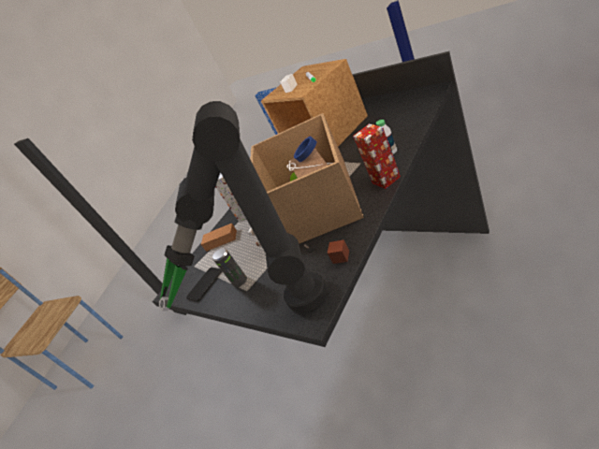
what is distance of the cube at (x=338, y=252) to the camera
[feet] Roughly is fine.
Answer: It's about 4 feet away.
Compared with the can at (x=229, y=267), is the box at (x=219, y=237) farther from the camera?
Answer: yes
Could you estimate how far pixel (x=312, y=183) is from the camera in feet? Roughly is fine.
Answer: Pixel (x=312, y=183) sits about 4 feet away.
